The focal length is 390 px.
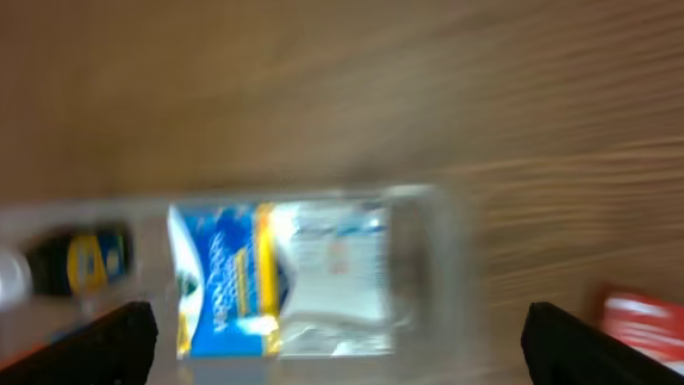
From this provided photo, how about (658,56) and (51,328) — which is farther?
(51,328)

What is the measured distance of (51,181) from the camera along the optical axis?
1.162 ft

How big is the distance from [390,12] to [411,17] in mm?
19

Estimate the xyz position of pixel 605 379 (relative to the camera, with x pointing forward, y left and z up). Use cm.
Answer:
(6.8, -4.6, -3.2)

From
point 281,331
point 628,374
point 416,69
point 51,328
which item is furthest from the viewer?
point 51,328

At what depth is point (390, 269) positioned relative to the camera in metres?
0.331

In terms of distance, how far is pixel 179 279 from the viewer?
303 mm

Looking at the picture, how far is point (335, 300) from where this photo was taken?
311 millimetres

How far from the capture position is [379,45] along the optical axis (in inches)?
13.01

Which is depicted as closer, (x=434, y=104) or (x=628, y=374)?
(x=628, y=374)

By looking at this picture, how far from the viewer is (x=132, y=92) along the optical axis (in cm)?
34.8

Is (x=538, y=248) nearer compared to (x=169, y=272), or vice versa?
(x=538, y=248)

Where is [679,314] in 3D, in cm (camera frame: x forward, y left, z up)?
(28.9, -24.8, -8.9)

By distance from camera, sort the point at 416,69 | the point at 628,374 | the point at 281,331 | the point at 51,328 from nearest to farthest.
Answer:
1. the point at 628,374
2. the point at 281,331
3. the point at 416,69
4. the point at 51,328

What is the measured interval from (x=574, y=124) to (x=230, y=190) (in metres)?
0.296

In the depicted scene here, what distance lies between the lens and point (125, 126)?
0.349 metres

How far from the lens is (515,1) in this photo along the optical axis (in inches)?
12.65

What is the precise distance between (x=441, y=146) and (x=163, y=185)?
24.8 centimetres

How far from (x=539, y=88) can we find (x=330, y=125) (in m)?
0.176

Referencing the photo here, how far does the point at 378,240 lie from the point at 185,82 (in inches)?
8.74

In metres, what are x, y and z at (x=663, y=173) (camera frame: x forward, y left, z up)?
(0.314, -0.258, 0.015)

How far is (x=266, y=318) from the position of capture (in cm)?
30.4

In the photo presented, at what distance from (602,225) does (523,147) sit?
89 mm
